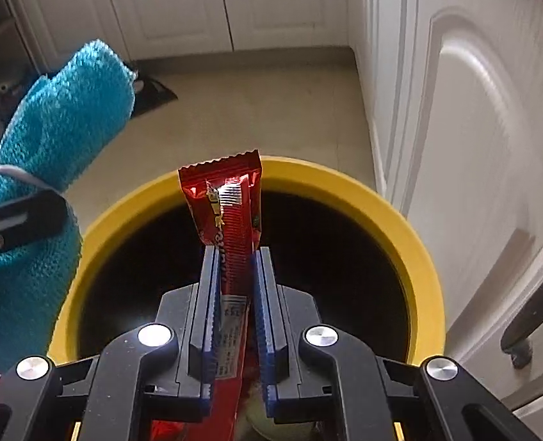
Straight-line distance, the point at <445, 130> to the yellow bin at <406, 248>: 145 mm.
By my estimate, the red wrapper at <224, 216> is 127 mm from the camera.
The point at <196, 90> lies at a distance from the red wrapper at <224, 216> of about 1327 mm.
